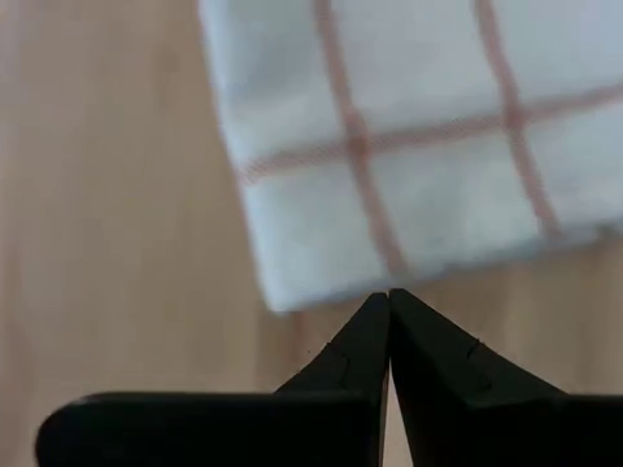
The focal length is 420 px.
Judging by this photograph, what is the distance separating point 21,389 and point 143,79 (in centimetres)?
11.5

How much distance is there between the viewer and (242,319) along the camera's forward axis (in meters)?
0.15

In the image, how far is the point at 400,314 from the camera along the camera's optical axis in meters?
0.09

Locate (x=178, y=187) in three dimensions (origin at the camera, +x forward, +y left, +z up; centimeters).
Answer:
(15.3, 4.6, 1.6)

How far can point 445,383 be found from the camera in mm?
61

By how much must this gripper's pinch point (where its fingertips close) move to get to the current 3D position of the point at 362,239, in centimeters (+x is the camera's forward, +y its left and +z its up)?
(4.0, 0.3, 1.8)

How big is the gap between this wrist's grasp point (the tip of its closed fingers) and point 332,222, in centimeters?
5.0

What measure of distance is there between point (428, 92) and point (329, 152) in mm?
43

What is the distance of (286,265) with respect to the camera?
0.15 metres

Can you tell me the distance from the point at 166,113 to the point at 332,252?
0.253ft

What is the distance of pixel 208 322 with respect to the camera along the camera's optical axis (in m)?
0.15

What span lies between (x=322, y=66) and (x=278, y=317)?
0.299 feet

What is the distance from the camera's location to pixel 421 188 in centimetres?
14.8

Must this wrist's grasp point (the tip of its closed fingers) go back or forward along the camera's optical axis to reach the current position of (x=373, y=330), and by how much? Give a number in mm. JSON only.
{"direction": "back", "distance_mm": 29}

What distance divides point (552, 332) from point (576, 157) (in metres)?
0.07

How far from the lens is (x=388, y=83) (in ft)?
0.50

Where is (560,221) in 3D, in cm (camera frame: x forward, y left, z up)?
(14.4, -9.0, 0.5)

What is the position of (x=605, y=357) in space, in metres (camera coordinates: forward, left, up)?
(0.139, -0.105, -0.045)

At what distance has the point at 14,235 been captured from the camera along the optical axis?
15.6cm

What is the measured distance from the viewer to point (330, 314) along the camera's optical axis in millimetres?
147

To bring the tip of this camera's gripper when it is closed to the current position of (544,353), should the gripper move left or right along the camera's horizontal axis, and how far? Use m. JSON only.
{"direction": "right", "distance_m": 0.061}

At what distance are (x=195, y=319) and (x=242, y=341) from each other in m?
0.02
